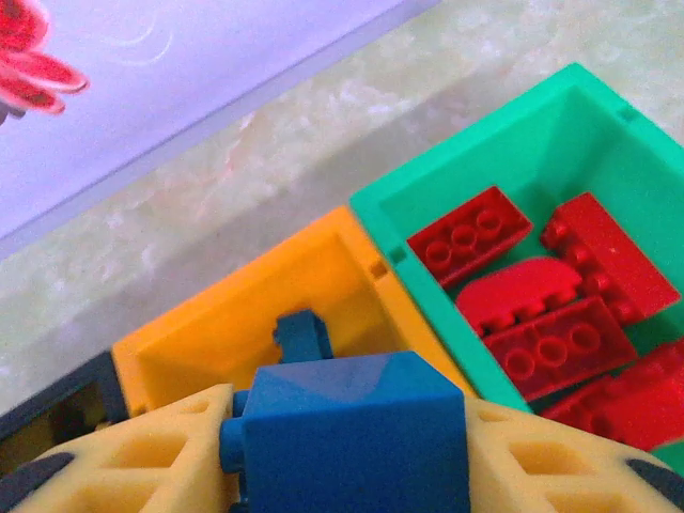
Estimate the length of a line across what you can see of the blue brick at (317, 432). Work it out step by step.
Real span: about 4.3 cm
Opposite edges: (221, 432), (466, 432)
Span in the image = 466 - 221 = 245 px
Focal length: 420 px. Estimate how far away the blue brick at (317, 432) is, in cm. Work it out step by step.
Depth = focal length * real span / span in the image = 420 * 4.3 / 245 = 7.4 cm
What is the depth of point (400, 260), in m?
0.174
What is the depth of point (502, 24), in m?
0.298
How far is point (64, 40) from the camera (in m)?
0.253
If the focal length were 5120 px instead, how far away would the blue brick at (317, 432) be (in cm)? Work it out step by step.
Depth = focal length * real span / span in the image = 5120 * 4.3 / 245 = 89.9 cm
